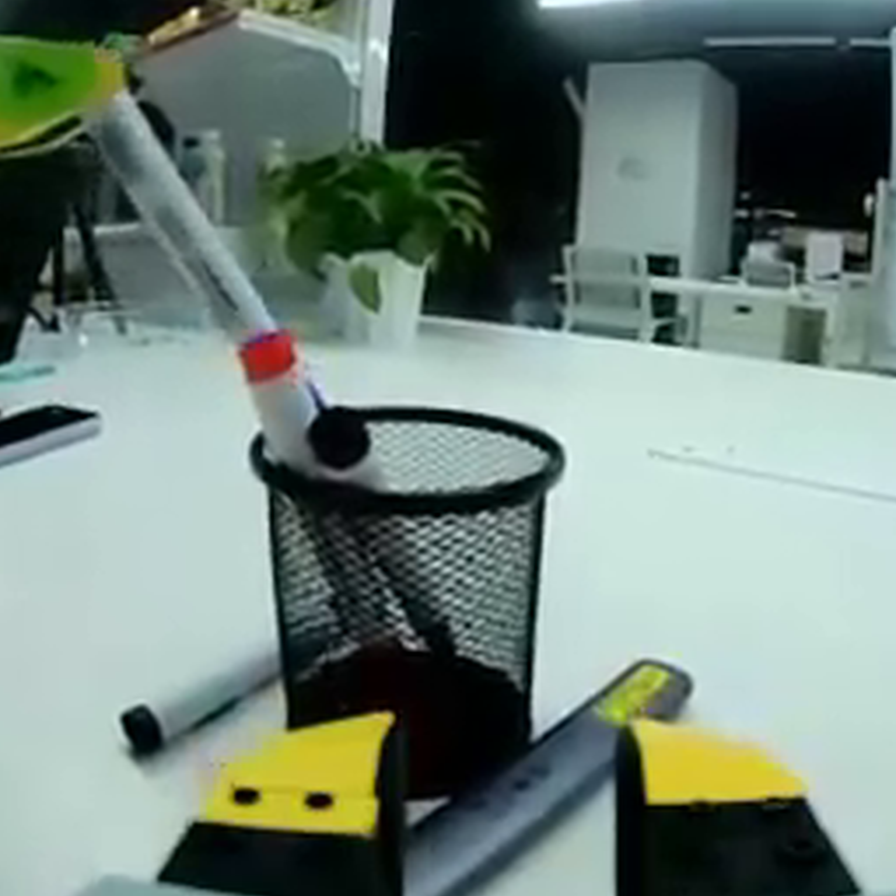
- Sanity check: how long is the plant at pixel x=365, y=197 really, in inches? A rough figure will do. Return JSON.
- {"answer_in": 13}
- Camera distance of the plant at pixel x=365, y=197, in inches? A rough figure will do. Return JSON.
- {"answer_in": 39}
